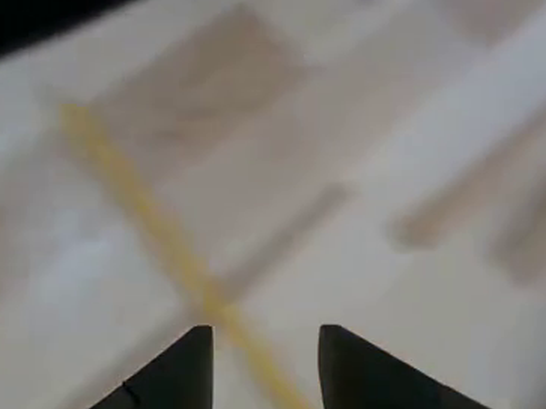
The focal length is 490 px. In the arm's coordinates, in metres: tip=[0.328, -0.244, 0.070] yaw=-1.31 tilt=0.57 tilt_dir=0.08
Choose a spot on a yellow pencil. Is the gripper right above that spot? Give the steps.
Yellow pencil: at (178, 260)
Spot straight below the gripper: (230, 359)
Error right in the picture ~ -0.020 m
Error up in the picture ~ 0.037 m
Picture right, in the arm's axes = (cos(yaw), sin(yaw)) = (cos(-1.31), sin(-1.31)) = (0.258, -0.966)
Picture up, in the arm's axes = (-sin(yaw), cos(yaw)) = (0.966, 0.258)
Move = error right * picture right + error up * picture up = -0.020 * (0.258, -0.966) + 0.037 * (0.966, 0.258) = (0.031, 0.029) m
Goal = tip + move = (0.328, -0.244) + (0.031, 0.029) = (0.359, -0.215) m
Length of the move = sqrt(0.031**2 + 0.029**2) = 0.042 m
Lined up (within 0.02 m)? 0.042 >= 0.02, so no
